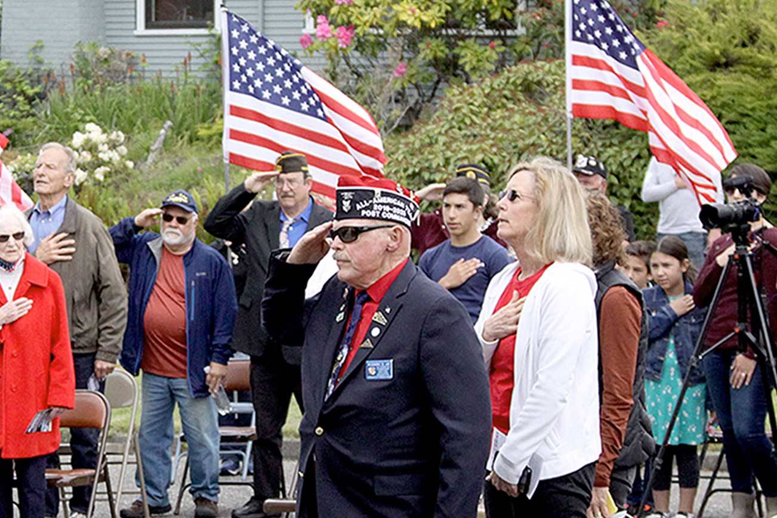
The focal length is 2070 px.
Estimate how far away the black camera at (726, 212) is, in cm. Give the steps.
Edge pixels: (699, 219), (761, 211)
Real size ~ 34.5 cm
Size in pixels = sqrt((761 - 699)**2 + (219 - 211)**2) = 63 px
Depth = focal length * real size / size in pixels = 2070 * 34.5 / 63 = 1133.6 cm
